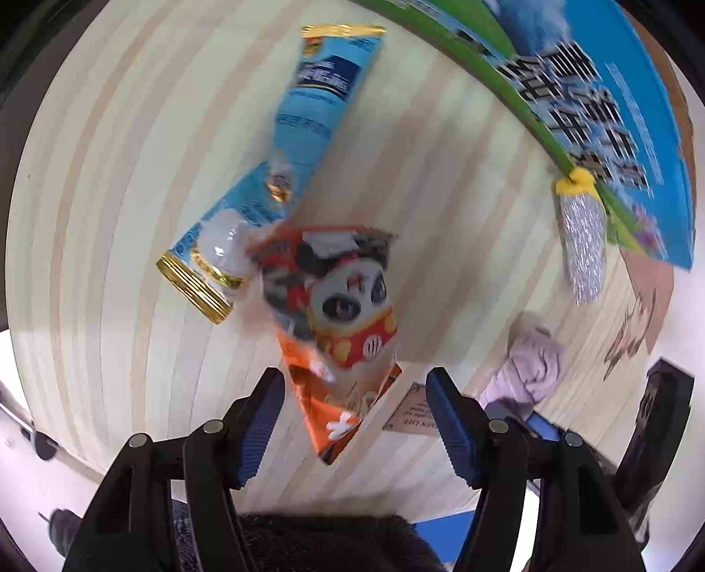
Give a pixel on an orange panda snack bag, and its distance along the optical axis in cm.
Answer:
(339, 317), 10.2 cm

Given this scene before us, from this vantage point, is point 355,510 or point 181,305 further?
point 355,510

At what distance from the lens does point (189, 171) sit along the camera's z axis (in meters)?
0.094

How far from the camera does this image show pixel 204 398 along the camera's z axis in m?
0.124

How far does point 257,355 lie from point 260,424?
49mm

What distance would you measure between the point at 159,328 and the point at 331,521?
22.8 cm

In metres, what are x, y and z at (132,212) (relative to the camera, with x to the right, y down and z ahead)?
(-0.097, -0.034, 0.090)

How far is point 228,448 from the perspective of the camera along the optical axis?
0.206 ft

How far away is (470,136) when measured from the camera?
0.372 ft

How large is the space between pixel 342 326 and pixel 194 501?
7.7cm

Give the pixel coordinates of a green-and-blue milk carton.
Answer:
(590,97)

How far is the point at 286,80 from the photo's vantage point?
0.092 m

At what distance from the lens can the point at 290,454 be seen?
0.488 feet

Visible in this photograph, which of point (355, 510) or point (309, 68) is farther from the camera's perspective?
point (355, 510)

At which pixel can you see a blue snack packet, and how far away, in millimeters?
[285,160], 93 millimeters

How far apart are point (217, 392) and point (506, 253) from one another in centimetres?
17.6

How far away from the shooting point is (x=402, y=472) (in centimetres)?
18.2

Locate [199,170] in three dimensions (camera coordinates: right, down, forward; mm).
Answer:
(-63, -49, 95)

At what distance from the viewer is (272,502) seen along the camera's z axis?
6.47 inches

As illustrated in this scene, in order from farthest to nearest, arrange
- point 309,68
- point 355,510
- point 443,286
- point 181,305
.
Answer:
point 355,510 → point 443,286 → point 181,305 → point 309,68
